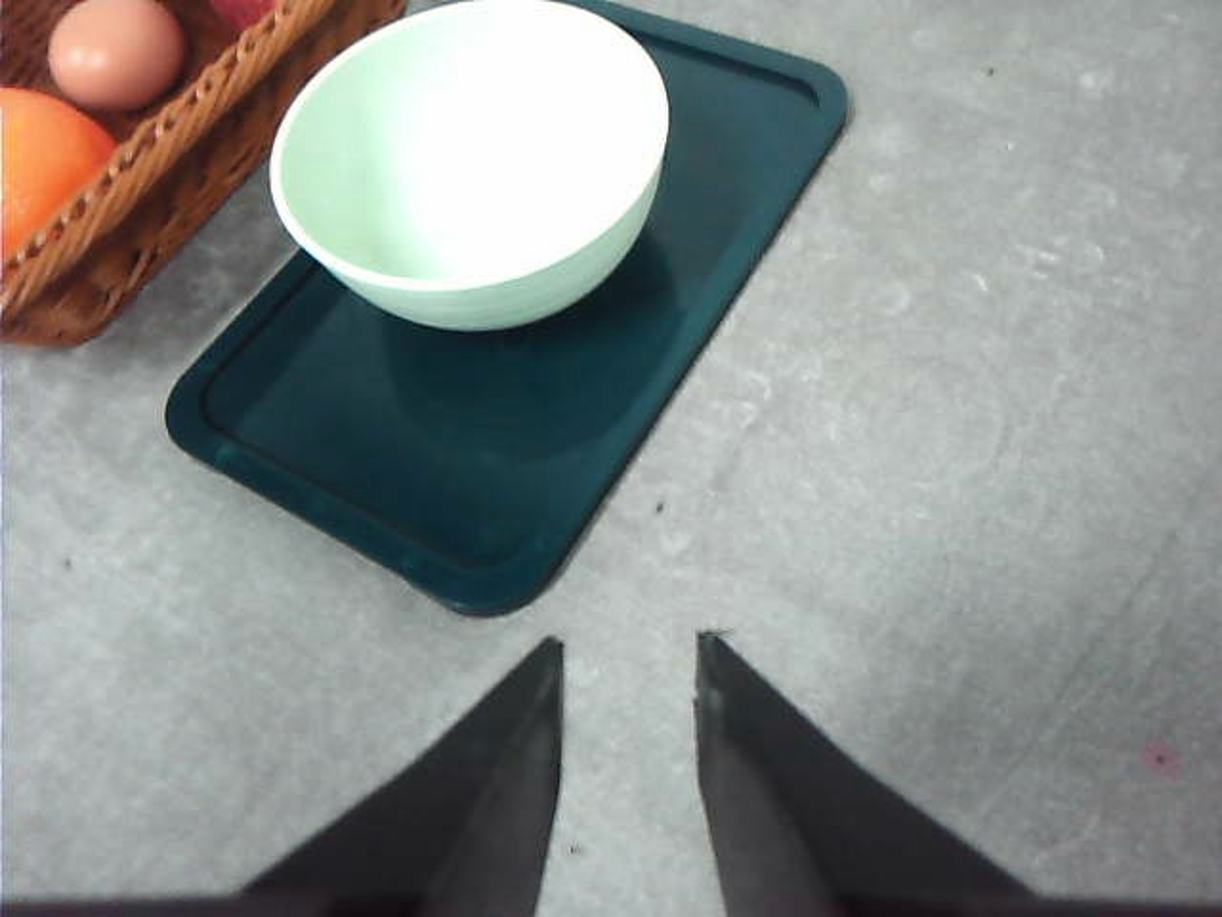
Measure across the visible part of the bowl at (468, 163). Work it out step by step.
True size: about 12.6 cm
Edge pixels: (272, 165), (659, 165)
Size in pixels = 659 - 272 = 387 px
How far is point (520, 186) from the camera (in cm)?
33.8
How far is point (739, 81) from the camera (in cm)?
36.9
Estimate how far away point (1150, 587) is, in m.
0.259
